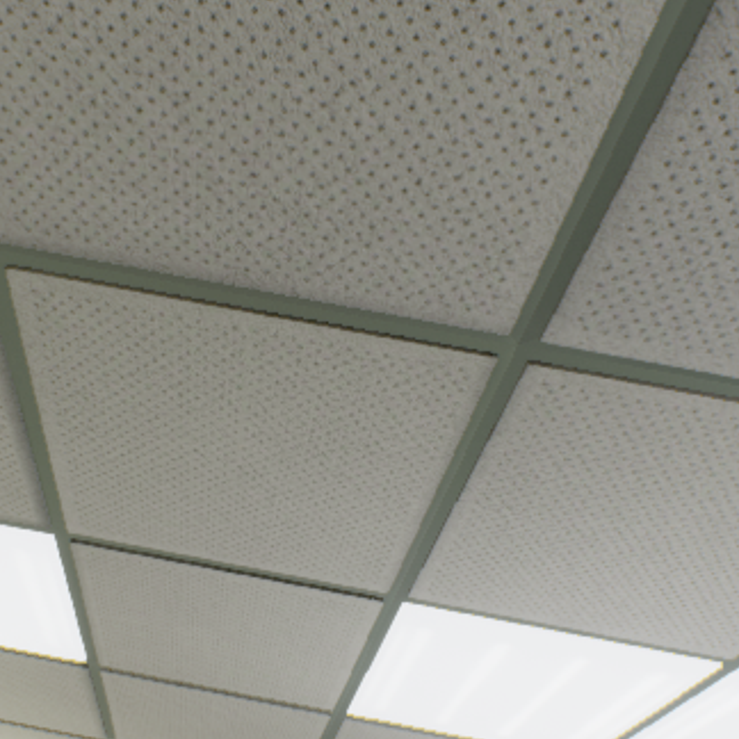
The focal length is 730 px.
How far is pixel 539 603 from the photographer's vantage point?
2.03 meters

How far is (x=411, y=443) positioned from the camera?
1.61m

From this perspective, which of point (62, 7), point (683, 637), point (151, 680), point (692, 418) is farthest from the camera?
point (151, 680)

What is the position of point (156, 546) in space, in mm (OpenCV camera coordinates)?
(-619, 513, 1999)

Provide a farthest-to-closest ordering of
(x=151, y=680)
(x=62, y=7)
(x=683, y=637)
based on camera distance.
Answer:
(x=151, y=680) > (x=683, y=637) > (x=62, y=7)

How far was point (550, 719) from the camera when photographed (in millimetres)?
2590

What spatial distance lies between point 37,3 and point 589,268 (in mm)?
917

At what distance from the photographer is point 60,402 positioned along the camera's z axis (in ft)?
5.24

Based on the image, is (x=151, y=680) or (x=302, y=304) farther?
(x=151, y=680)

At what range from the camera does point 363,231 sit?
4.10 feet

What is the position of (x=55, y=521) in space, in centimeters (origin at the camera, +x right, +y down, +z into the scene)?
(-91, 44, 198)

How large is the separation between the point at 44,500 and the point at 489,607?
1.29m

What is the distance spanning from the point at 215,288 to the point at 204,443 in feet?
1.47

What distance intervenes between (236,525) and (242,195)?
38.8 inches

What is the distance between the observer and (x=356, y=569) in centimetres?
199

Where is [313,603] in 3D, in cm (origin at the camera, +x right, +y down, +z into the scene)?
(-18, 72, 215)

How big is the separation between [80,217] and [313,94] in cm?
47

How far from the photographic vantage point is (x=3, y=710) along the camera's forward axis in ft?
10.5

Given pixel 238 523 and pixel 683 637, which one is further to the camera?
pixel 683 637

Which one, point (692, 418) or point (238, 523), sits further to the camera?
point (238, 523)

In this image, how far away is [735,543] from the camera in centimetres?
177

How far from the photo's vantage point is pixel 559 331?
4.50ft

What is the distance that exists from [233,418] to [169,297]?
34 centimetres
